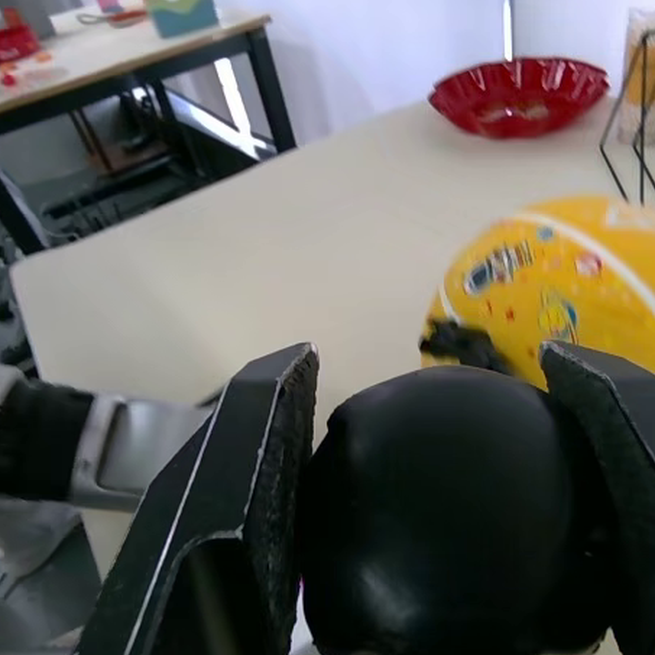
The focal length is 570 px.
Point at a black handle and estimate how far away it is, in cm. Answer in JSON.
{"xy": [443, 540], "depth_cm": 6.7}
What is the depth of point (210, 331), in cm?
53.9
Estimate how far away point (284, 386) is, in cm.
7.8
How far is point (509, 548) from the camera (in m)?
0.07
